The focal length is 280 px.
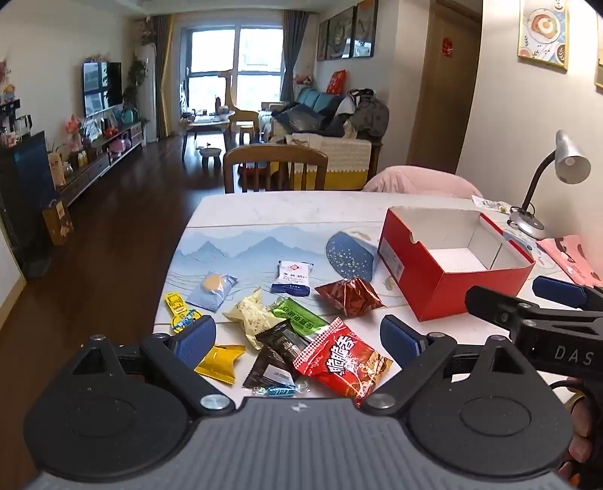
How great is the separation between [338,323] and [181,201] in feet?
7.588

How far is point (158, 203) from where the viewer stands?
229.8cm

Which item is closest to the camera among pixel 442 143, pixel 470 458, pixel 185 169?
pixel 470 458

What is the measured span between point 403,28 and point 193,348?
255.8 centimetres

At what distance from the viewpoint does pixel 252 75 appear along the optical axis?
4.124 m

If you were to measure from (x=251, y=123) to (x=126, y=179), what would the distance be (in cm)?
232.6

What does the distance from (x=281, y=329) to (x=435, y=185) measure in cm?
93.9

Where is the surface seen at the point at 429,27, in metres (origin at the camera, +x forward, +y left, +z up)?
(1.630, -1.093, 1.893)

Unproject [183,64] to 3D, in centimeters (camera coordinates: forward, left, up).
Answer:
(372.6, 195.5, 316.1)

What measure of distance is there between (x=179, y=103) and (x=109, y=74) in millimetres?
1565

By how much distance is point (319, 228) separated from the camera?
66.3cm

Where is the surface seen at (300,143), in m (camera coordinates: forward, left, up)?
(2.023, -0.011, 0.816)

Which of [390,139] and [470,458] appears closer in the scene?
[470,458]

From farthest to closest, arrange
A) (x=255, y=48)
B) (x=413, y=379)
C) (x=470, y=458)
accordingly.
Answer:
(x=255, y=48) > (x=413, y=379) > (x=470, y=458)

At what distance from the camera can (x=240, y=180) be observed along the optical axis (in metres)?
2.767

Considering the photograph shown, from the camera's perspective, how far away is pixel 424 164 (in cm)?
244.5

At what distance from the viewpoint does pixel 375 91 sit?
2.203 m

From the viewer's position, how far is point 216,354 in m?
0.342

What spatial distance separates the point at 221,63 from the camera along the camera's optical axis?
3891mm

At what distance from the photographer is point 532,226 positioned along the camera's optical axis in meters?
0.762

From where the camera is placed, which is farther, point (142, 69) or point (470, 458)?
point (142, 69)

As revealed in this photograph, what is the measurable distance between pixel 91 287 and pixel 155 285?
1.463 ft
